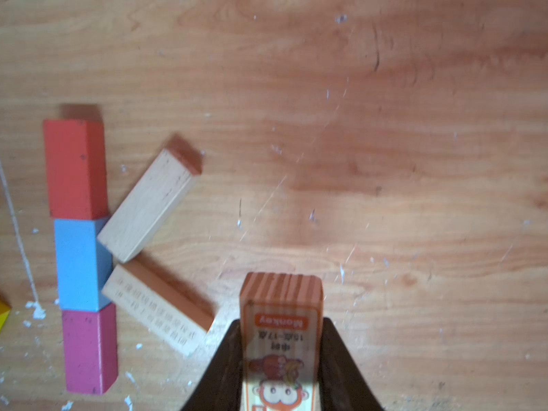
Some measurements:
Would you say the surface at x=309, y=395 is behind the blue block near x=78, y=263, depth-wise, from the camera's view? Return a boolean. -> False
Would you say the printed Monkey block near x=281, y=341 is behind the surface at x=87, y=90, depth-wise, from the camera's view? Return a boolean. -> False
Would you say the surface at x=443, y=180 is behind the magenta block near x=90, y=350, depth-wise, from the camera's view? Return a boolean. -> False
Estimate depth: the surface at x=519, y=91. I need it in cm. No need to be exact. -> Around 14 cm.
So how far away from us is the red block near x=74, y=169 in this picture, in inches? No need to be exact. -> 6 in.
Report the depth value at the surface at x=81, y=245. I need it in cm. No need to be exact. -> Looks like 16 cm.
